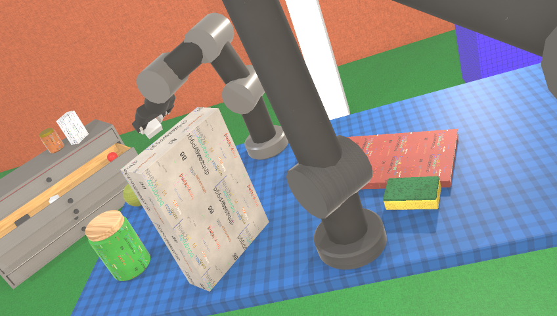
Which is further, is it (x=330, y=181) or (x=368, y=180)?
(x=368, y=180)

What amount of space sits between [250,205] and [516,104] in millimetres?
594

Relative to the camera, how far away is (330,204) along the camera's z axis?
0.719 meters

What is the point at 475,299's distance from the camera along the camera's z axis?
5.411ft

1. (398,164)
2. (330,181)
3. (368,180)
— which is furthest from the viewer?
(398,164)

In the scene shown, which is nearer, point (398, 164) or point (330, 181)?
point (330, 181)

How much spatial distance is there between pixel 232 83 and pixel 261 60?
42.2cm

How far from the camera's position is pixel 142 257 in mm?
957

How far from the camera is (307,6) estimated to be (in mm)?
2447

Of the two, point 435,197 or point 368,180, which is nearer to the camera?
point 368,180

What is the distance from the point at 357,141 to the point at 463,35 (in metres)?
1.790

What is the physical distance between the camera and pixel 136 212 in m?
1.163

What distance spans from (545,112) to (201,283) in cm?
74.0

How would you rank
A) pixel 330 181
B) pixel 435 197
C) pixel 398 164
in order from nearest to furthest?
pixel 330 181 → pixel 435 197 → pixel 398 164

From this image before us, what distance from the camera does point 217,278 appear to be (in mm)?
870

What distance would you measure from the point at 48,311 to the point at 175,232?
192.5 centimetres

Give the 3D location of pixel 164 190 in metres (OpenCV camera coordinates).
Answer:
(-0.178, 0.051, 0.762)

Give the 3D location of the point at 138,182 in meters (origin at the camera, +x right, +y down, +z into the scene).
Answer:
(-0.215, 0.037, 0.748)

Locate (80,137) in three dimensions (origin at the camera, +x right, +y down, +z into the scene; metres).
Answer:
(-1.114, -0.113, 2.746)

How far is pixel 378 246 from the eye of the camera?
788mm

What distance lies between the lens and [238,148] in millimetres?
1259

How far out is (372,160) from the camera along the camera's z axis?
999 millimetres

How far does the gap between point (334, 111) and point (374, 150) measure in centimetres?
175.6
